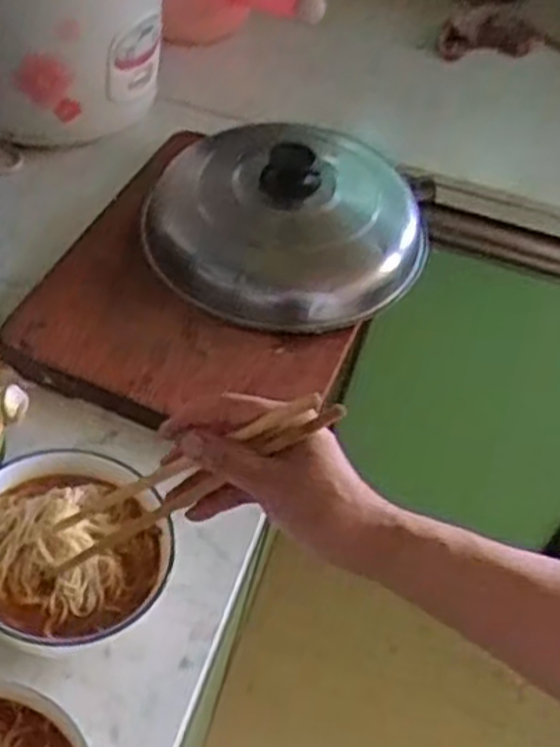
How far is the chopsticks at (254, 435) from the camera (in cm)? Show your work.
Endpoints: (52, 568), (345, 407)
True span ≈ 19.9 cm
Span in pixels = √((345 − 52)² + (568 − 407)²) = 334 px
Focal length ≈ 870 px
Depth = focal length × true span ÷ span in pixels = 870 × 19.9 ÷ 334 = 51.8 cm
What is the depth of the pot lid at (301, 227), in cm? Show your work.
Endpoints: (141, 227), (426, 227)
True span ≈ 26.9 cm
Span in pixels = 426 − 141 = 285 px
Depth = focal length × true span ÷ span in pixels = 870 × 26.9 ÷ 285 = 82.1 cm
